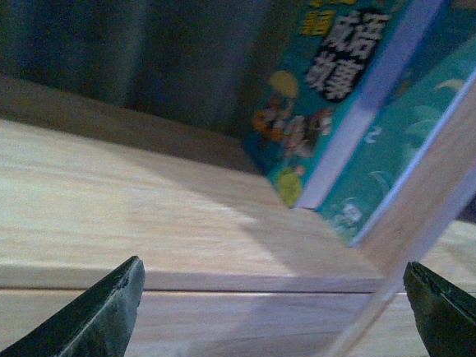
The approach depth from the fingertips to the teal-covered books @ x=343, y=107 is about 23 cm.
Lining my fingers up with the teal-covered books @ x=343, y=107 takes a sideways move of 8 cm to the right.
